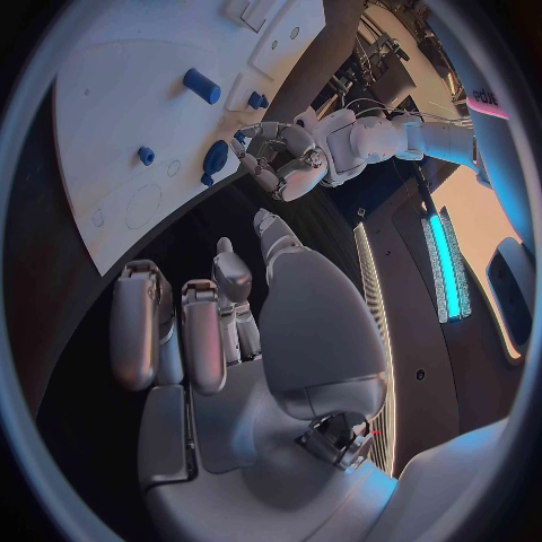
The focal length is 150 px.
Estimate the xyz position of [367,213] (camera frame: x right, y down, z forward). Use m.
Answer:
(2.477, -1.115, 3.166)

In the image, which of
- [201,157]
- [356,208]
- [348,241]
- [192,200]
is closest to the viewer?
[201,157]

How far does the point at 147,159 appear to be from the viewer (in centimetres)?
10.2

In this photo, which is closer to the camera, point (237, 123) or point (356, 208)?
point (237, 123)

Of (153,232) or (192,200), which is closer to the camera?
(153,232)

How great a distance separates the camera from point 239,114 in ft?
0.726

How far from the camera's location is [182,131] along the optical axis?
0.471ft

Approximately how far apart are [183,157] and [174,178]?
0.032 m

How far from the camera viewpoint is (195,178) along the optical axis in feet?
0.826

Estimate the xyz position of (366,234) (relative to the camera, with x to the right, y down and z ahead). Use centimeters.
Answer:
(223.8, -65.2, 295.6)

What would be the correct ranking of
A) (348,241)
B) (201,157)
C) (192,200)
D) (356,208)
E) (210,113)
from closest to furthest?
1. (210,113)
2. (201,157)
3. (192,200)
4. (348,241)
5. (356,208)

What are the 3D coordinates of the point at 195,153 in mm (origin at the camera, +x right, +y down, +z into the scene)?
(-113, -150, 199)

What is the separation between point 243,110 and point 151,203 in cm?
19.7

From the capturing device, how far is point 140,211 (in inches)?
6.50

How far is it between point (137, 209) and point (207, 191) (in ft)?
0.731

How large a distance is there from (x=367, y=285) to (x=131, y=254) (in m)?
2.839

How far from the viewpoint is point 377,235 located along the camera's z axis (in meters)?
2.698

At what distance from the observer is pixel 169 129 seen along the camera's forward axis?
0.125 meters

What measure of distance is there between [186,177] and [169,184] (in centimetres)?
3.9

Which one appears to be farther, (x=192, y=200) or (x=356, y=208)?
(x=356, y=208)

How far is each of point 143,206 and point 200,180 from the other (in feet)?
0.437

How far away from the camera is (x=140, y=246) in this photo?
222mm

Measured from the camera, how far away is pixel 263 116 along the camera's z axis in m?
0.320
